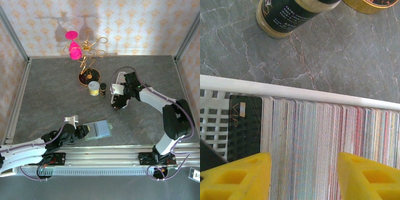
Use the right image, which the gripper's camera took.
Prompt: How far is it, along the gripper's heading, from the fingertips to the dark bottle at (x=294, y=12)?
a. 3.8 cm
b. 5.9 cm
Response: b. 5.9 cm

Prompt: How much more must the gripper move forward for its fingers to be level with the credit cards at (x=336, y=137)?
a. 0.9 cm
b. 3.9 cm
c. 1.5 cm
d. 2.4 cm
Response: b. 3.9 cm

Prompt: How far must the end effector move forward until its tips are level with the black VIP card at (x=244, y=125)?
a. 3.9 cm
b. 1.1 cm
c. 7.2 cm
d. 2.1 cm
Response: d. 2.1 cm

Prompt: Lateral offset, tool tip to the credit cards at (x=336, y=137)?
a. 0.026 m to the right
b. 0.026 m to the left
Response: a. 0.026 m to the right

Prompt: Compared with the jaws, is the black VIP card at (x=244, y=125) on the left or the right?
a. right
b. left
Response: b. left

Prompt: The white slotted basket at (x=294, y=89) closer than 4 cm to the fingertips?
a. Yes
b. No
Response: b. No

